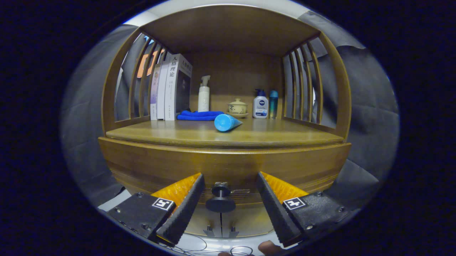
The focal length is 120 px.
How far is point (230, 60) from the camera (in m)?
0.422
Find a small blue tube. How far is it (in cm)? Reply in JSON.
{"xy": [225, 122], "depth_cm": 18.7}
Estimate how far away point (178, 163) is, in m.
0.131
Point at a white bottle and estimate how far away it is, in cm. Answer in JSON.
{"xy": [203, 95], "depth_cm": 40.5}
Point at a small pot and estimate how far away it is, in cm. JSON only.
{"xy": [236, 107], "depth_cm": 40.4}
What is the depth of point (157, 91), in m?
0.304
